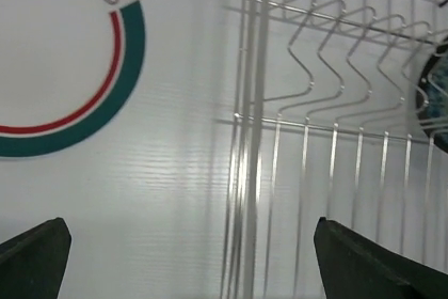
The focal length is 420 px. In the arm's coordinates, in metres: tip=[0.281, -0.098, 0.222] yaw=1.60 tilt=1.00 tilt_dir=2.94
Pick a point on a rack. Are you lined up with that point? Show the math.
Rack: pixel (365, 134)
Spot straight below the gripper: (115, 221)
Error right in the image ≈ 0.253 m
Error up in the image ≈ 0.086 m
Image right, in the arm's axes = (cos(yaw), sin(yaw)) = (cos(1.60), sin(1.60)) = (-0.029, 1.000)
Image up, in the arm's axes = (-sin(yaw), cos(yaw)) = (-1.000, -0.029)
Move = error right × image right + error up × image up = 0.253 × (-0.029, 1.000) + 0.086 × (-1.000, -0.029) = (-0.093, 0.251) m
New position = tip + move = (0.281, -0.098) + (-0.093, 0.251) = (0.188, 0.153) m
Length of the move = √((-0.093)² + 0.251²) = 0.268 m
Lined up (within 0.02 m)? 0.268 ≥ 0.02, so no
